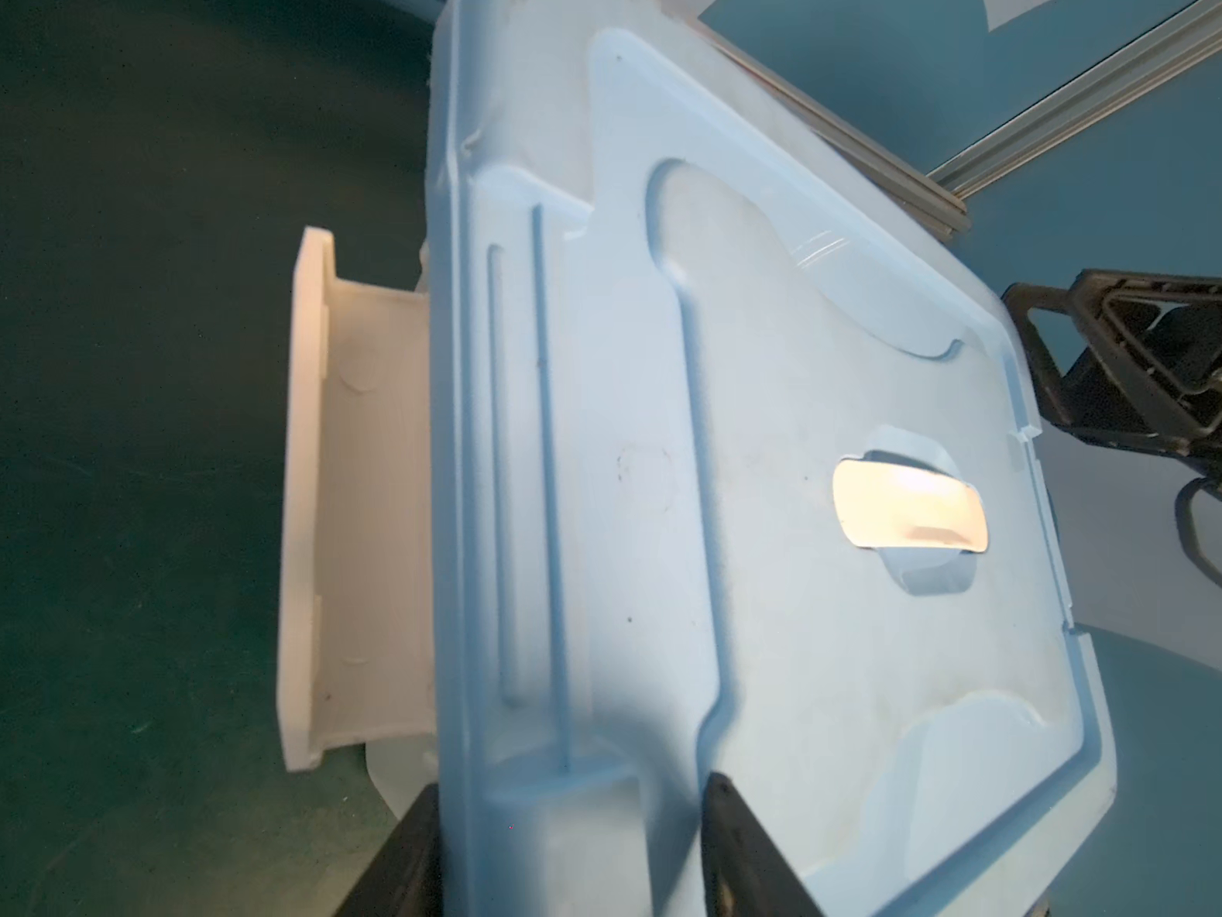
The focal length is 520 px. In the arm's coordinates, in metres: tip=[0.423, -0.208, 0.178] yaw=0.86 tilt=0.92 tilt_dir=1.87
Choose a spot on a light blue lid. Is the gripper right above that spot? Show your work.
Light blue lid: pixel (703, 321)
Spot straight below the gripper: (574, 781)
Offset right in the picture ≈ 0.030 m
Offset up in the picture ≈ 0.092 m
Picture right, in the arm's axes = (cos(yaw), sin(yaw)) = (cos(0.86), sin(0.86)) = (0.652, 0.758)
Picture up, in the arm's axes = (-sin(yaw), cos(yaw)) = (-0.758, 0.652)
Move = offset right × picture right + offset up × picture up = 0.030 × (0.652, 0.758) + 0.092 × (-0.758, 0.652) = (-0.050, 0.083) m
New position = tip + move = (0.423, -0.208) + (-0.050, 0.083) = (0.373, -0.125) m
Length of the move = √((-0.050)² + 0.083²) = 0.097 m
Lined up (within 0.02 m)? 0.097 ≥ 0.02, so no
